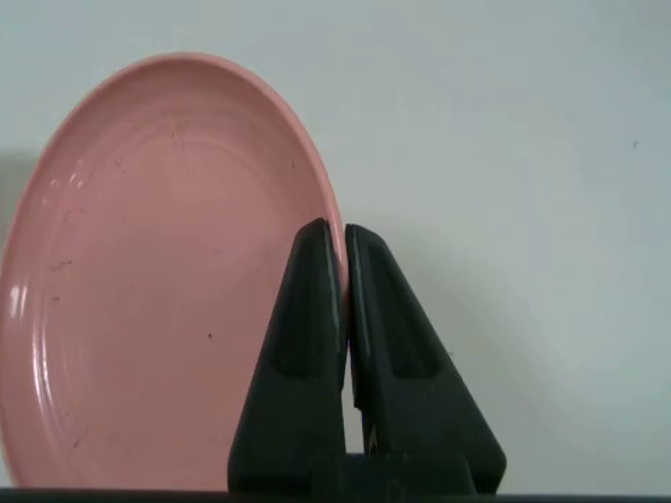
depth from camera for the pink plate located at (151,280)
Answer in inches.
Roughly 6.8 inches from the viewpoint.
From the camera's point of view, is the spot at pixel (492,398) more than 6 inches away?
Yes.
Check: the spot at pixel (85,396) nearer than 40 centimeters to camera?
Yes.
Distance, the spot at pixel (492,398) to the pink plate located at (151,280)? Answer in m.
It comes to 0.206 meters.
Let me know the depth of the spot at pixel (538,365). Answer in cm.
Close to 28.7 centimeters.
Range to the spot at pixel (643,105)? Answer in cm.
That's 33.4 centimeters.
